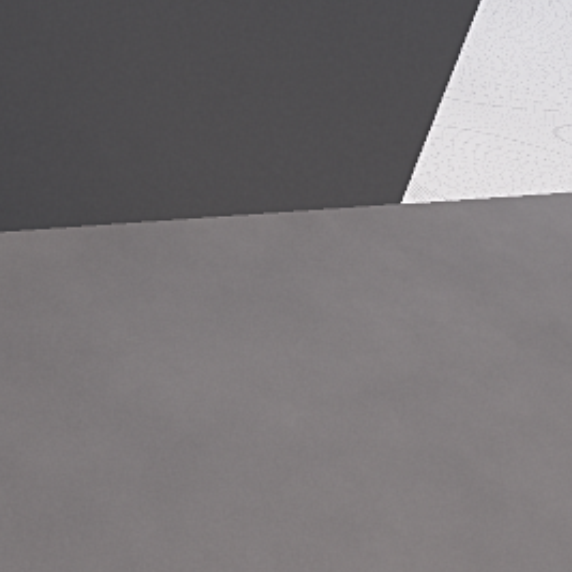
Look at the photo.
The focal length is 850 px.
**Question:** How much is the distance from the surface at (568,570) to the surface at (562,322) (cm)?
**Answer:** The distance is about 13.5 cm.

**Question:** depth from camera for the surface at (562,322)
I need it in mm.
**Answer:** The surface at (562,322) sits about 364 mm away.

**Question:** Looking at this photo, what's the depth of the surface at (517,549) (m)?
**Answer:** The surface at (517,549) sits about 0.255 m away.

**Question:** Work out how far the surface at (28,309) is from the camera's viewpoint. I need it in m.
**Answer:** I'd say 0.286 m.

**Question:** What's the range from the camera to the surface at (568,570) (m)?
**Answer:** It's 0.253 m away.

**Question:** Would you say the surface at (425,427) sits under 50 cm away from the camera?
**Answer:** Yes

